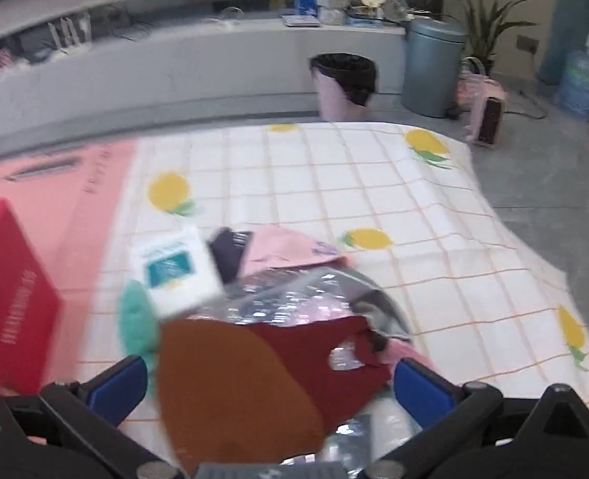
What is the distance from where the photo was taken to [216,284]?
27.8 cm

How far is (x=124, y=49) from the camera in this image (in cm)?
133.8

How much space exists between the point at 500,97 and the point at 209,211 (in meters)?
1.270

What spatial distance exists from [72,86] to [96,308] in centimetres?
153.0

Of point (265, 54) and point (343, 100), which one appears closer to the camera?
point (343, 100)

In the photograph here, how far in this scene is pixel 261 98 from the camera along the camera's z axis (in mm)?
1554

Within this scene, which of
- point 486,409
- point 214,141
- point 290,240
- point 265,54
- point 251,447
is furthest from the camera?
point 265,54

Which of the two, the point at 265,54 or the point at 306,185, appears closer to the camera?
the point at 306,185

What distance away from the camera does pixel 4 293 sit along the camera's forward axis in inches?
8.07

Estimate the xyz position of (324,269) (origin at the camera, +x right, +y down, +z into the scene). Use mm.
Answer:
(21, 21, 266)

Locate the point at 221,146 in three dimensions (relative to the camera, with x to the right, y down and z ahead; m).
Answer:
(-0.088, -0.114, 0.461)

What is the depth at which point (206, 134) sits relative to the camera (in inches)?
18.94

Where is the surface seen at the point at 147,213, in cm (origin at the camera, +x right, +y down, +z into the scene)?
(-14.9, -2.8, 37.6)

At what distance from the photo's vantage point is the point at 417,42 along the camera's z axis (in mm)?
1338

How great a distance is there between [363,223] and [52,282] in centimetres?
28.8

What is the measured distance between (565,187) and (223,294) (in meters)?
1.421

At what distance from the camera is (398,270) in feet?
1.056

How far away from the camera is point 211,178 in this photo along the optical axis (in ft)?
1.377

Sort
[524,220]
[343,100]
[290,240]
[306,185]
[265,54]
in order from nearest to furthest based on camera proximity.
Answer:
[290,240]
[306,185]
[524,220]
[343,100]
[265,54]

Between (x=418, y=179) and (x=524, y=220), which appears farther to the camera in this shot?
(x=524, y=220)

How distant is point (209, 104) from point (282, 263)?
1404 mm

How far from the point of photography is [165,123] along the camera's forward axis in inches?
55.33

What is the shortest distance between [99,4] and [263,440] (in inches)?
74.21
